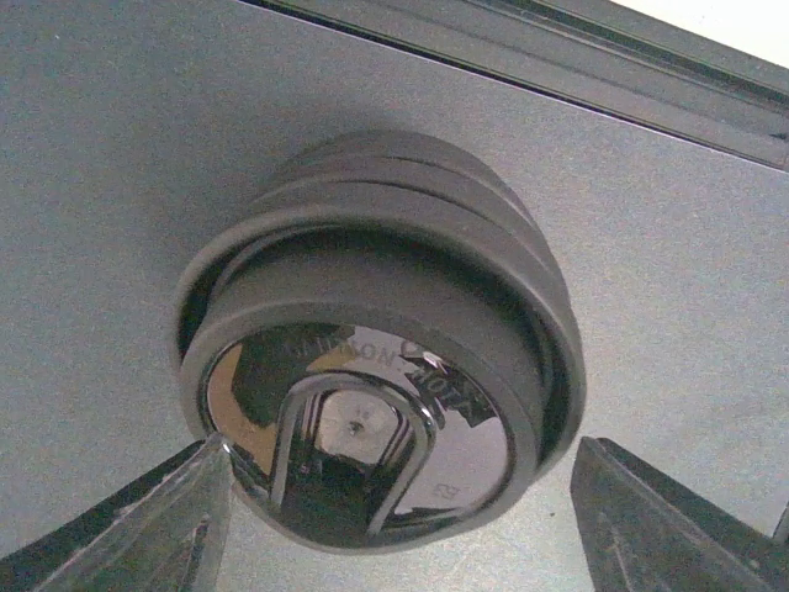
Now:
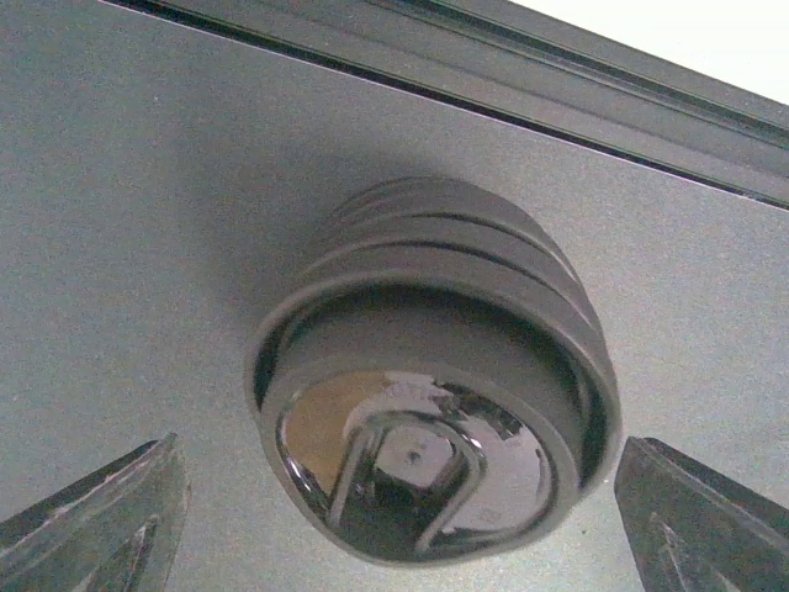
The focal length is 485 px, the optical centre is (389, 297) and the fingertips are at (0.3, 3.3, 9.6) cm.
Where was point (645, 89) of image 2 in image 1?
[615, 44]
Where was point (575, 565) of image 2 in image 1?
[544, 549]
